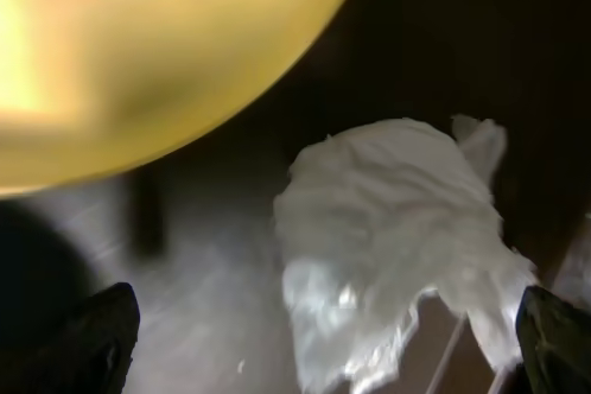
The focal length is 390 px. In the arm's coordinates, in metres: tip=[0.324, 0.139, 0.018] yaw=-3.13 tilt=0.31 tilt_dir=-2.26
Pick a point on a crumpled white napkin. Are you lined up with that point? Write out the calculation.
Crumpled white napkin: pixel (386, 228)
Where the gripper would land: (322, 320)
Gap right in the picture ~ 0.016 m
Gap up in the picture ~ 0.022 m
Picture right, in the arm's axes = (cos(yaw), sin(yaw)) = (cos(-3.13), sin(-3.13)) = (-1.000, -0.012)
Picture up, in the arm's axes = (-sin(yaw), cos(yaw)) = (0.012, -1.000)
Move = gap right * picture right + gap up * picture up = 0.016 * (-1.000, -0.012) + 0.022 * (0.012, -1.000) = (-0.016, -0.022) m
Goal = tip + move = (0.324, 0.139) + (-0.016, -0.022) = (0.308, 0.117) m
Distance to move = sqrt((-0.016)**2 + (-0.022)**2) = 0.027 m
Lined up (within 0.02 m)? 0.027 >= 0.02, so no
